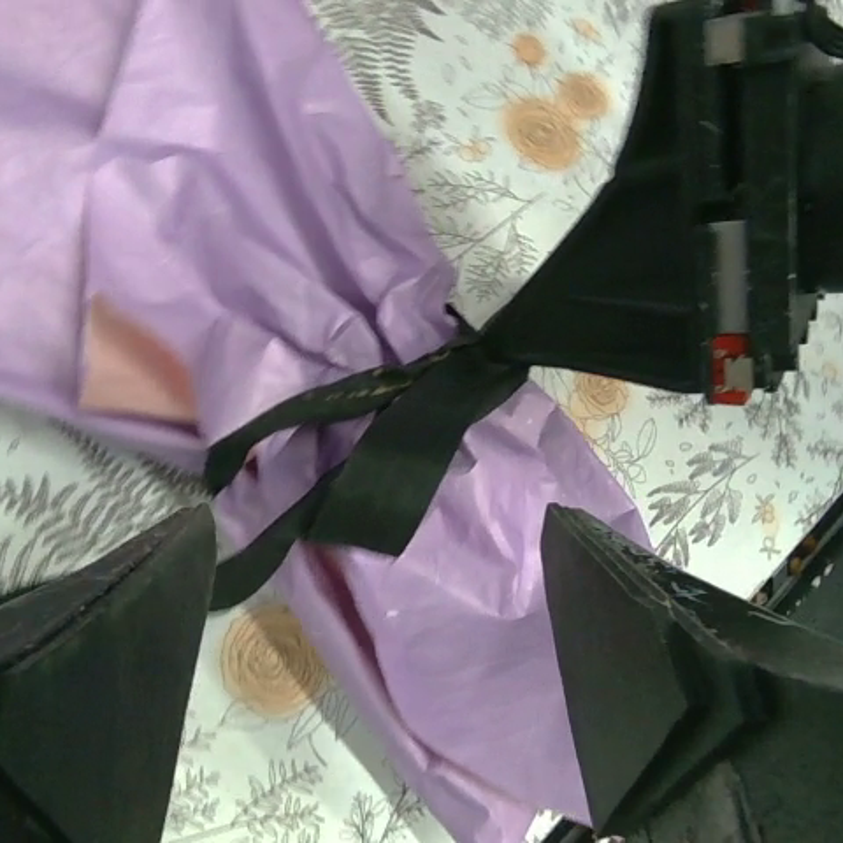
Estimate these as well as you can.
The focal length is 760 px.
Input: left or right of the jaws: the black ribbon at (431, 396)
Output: Right
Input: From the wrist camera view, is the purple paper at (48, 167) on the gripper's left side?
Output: Yes
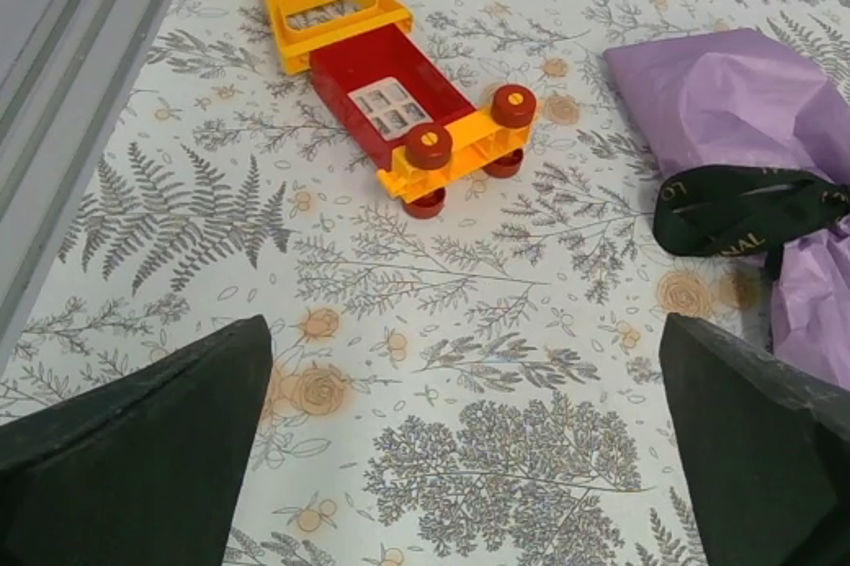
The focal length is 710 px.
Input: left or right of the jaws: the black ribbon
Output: Right
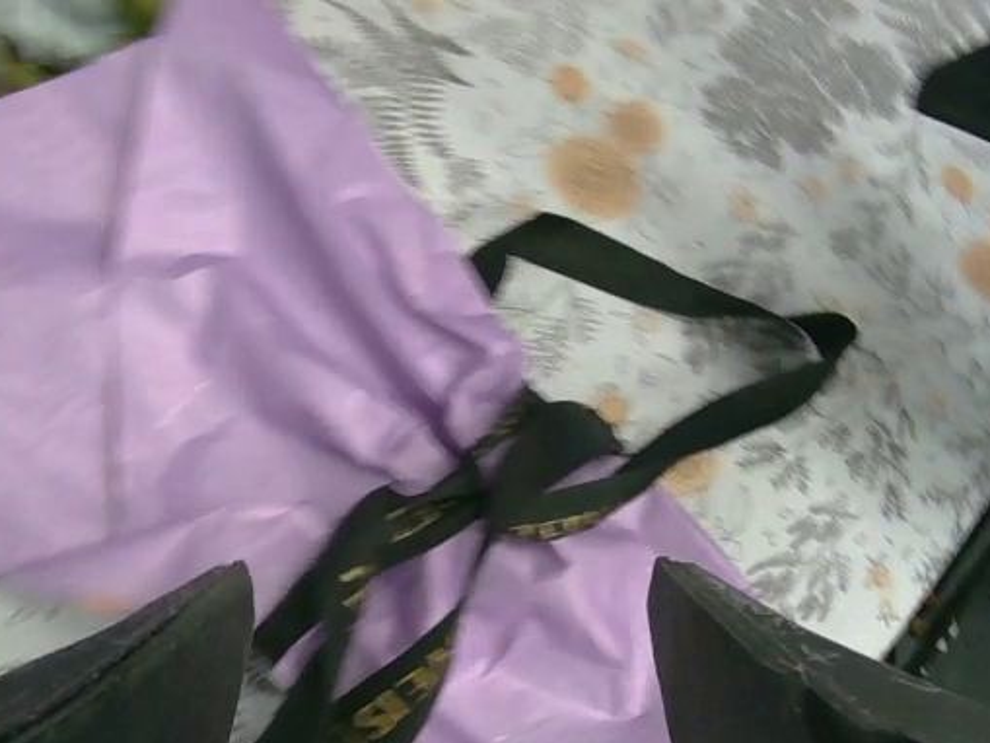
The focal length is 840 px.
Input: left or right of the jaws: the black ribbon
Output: Left
